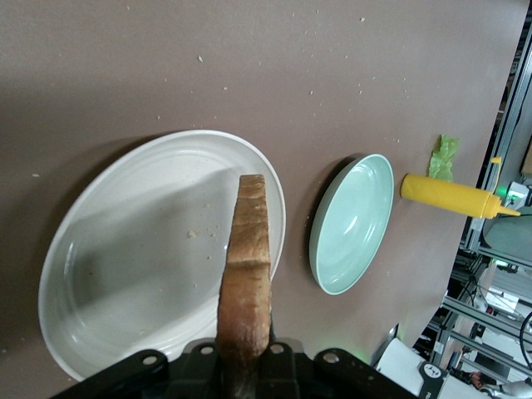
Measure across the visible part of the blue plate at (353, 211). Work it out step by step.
True size ≈ 19.5 cm
Edges: (327, 292), (372, 154)
Apparent size = √((372 − 327)² + (292 − 154)²) = 145 px
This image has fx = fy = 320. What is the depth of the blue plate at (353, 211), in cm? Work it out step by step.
Distance = focal length × true size / apparent size = 320 × 19.5 / 145 = 43.0 cm
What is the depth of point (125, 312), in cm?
23.2
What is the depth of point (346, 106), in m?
0.383
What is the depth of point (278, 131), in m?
0.307
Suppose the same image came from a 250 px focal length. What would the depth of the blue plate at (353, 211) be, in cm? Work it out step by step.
Distance = focal length × true size / apparent size = 250 × 19.5 / 145 = 33.6 cm
